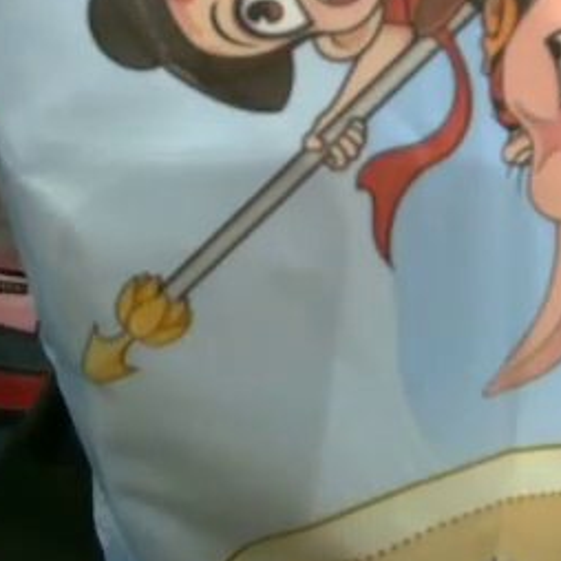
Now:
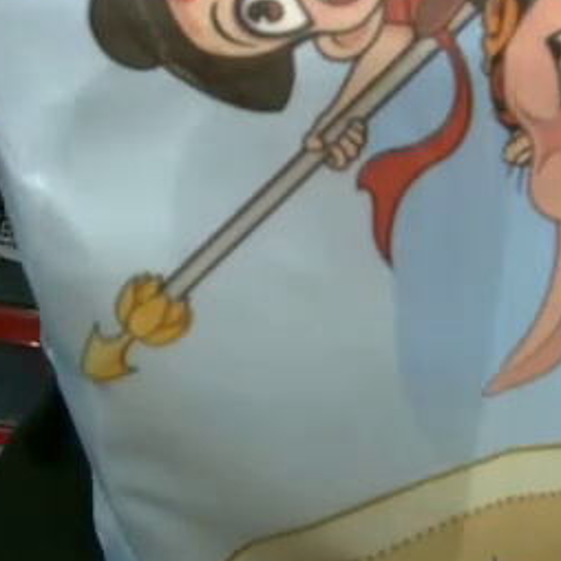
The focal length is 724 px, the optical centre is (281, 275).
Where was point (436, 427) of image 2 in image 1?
moved
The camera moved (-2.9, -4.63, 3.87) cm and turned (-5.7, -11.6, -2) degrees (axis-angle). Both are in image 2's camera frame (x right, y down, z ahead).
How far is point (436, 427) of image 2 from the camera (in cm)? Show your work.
Match in image 1: it moved, so can't triangulate
Depth ≈ 6.5 cm
